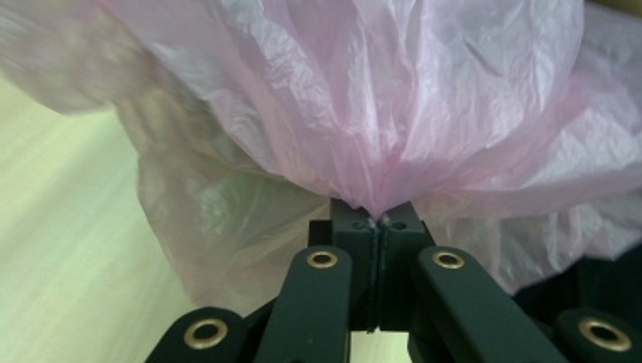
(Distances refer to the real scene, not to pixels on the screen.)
<question>Report the point-to-point distance between the spot at pixel 406,37 and the spot at pixel 87,151. No need to be exact. Tell me briefly.</question>
<answer>Estimated: 30 cm.</answer>
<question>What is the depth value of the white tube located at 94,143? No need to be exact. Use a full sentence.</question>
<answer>I can't answer that: there isn't a white tube in the photo.</answer>
<question>Locate the bag and estimate the distance from the camera (centimeters).</question>
<answer>394,83, 11 cm</answer>
